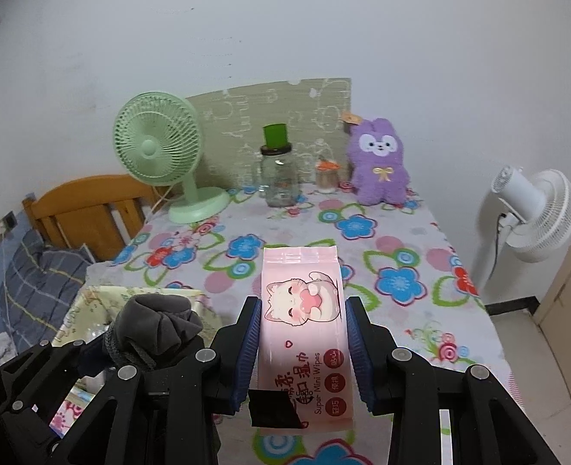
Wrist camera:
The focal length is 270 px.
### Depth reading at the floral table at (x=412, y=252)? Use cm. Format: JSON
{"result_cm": 42.2}

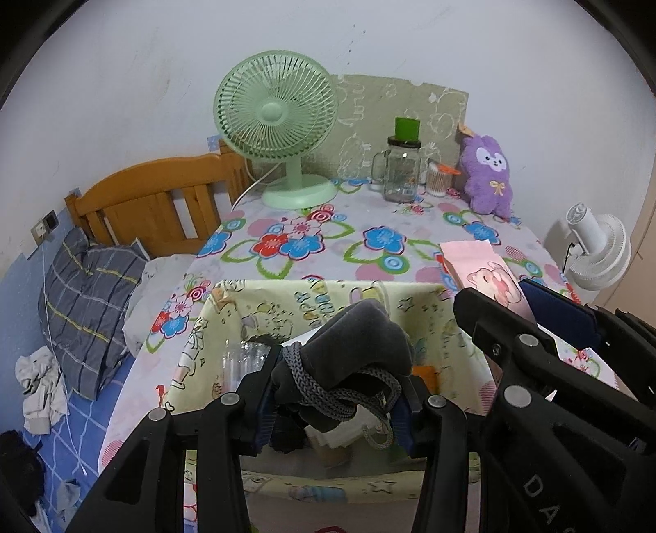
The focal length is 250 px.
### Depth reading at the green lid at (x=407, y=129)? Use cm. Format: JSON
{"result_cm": 41.4}

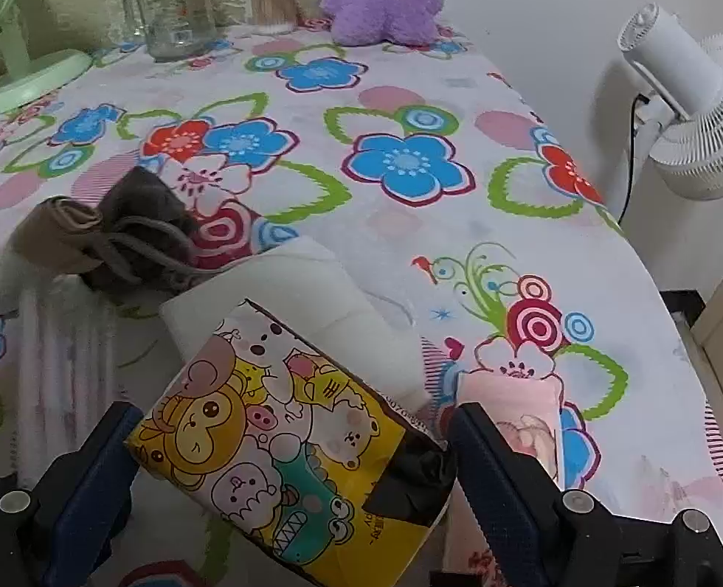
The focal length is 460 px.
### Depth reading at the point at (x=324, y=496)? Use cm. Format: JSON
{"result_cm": 9.2}

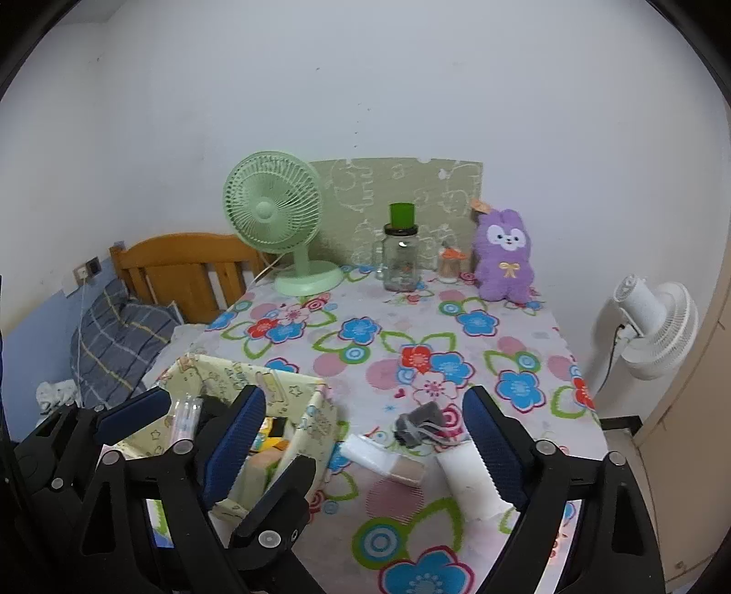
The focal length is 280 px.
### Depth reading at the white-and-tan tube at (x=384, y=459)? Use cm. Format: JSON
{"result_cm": 27.1}

